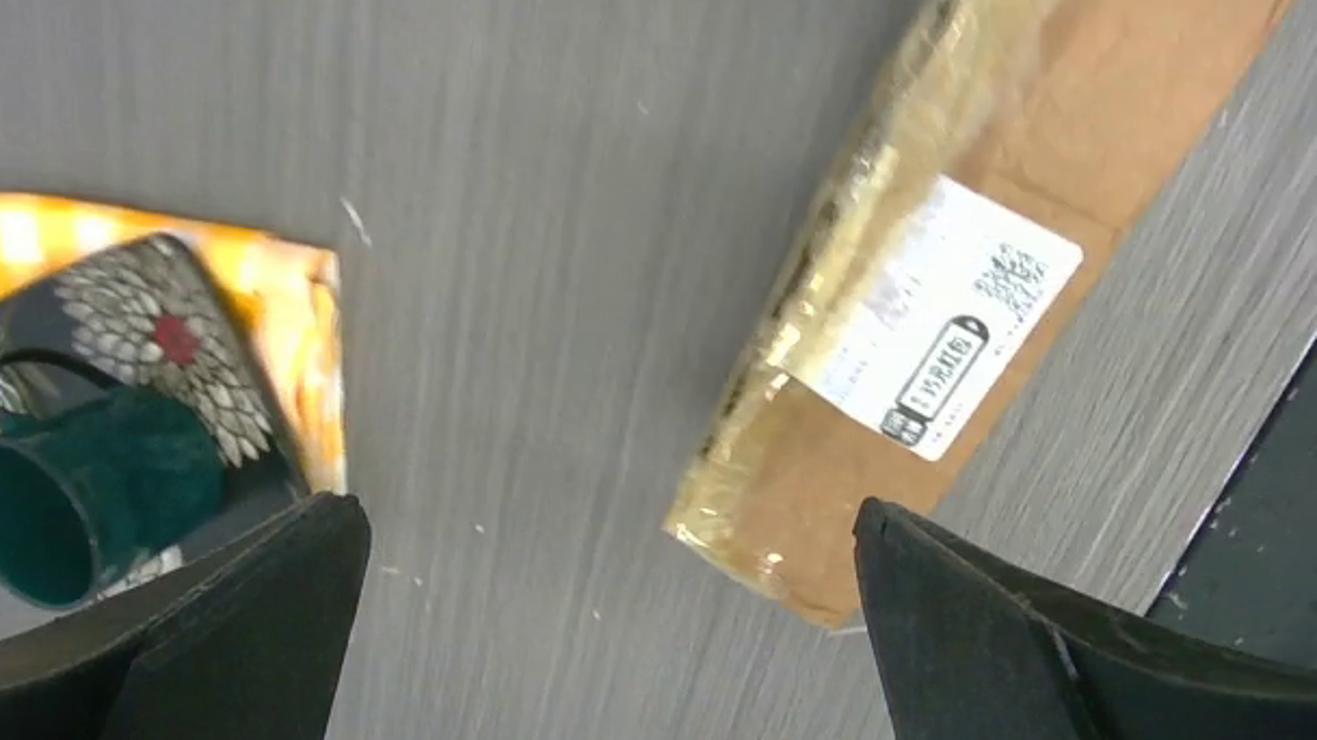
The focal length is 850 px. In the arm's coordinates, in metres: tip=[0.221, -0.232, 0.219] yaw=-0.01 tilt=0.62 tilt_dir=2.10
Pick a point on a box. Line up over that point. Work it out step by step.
Box: at (1097, 16)
Spot straight below the gripper: (758, 319)
Error right in the image ~ 0.082 m
Error up in the image ~ 0.088 m
Image right, in the arm's axes = (cos(yaw), sin(yaw)) = (cos(-0.01), sin(-0.01)) = (1.000, -0.010)
Image up, in the arm's axes = (-sin(yaw), cos(yaw)) = (0.010, 1.000)
Move = error right * image right + error up * image up = 0.082 * (1.000, -0.010) + 0.088 * (0.010, 1.000) = (0.083, 0.087) m
Target = tip + move = (0.221, -0.232) + (0.083, 0.087) = (0.304, -0.145) m
Length of the move = sqrt(0.083**2 + 0.087**2) = 0.120 m
Lined up before moving (within 0.02 m)? 0.120 >= 0.02, so no
